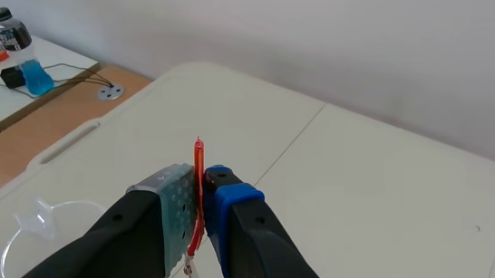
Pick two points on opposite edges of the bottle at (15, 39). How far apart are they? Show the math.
Physical size ~ 22.5 cm
Endpoints: (0, 8), (42, 93)
Size in the image = sqrt((42 - 0)**2 + (93 - 8)**2) = 95 px
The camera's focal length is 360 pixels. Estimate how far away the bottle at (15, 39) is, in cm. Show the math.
Depth = focal length * physical size / size in the image = 360 * 22.5 / 95 = 85.3 cm
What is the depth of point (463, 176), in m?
0.421
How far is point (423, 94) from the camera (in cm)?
57.5
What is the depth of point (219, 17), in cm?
71.9
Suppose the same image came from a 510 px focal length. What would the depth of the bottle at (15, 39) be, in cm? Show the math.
Depth = focal length * physical size / size in the image = 510 * 22.5 / 95 = 120.8 cm
